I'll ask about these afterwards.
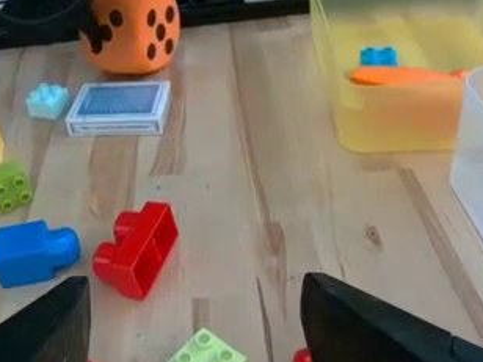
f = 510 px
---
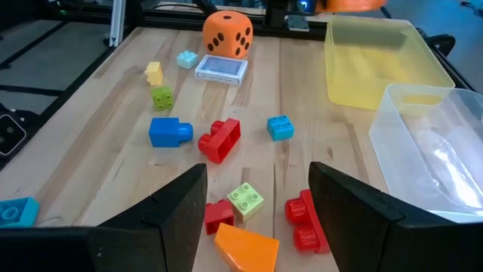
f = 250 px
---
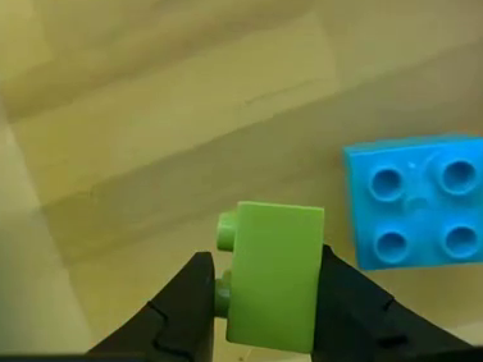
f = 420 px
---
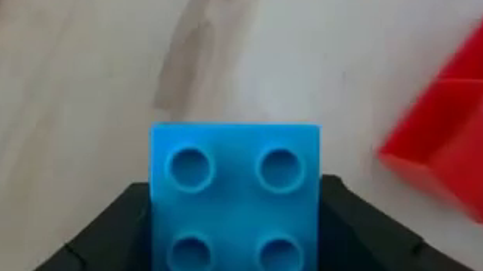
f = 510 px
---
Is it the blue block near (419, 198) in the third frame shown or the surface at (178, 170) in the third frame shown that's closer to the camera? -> blue block near (419, 198) in the third frame shown
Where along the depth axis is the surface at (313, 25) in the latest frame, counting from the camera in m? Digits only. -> 0.172
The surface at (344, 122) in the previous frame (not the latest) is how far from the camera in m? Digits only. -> 0.126
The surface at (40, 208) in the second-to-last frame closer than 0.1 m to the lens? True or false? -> false
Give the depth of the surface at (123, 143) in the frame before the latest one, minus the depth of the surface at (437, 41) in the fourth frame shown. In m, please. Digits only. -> -0.041
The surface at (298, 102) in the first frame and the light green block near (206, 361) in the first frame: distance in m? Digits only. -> 0.298
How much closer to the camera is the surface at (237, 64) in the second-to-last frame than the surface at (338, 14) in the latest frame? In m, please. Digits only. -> 0.045
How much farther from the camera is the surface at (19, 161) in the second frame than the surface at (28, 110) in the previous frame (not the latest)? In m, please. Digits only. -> 0.195
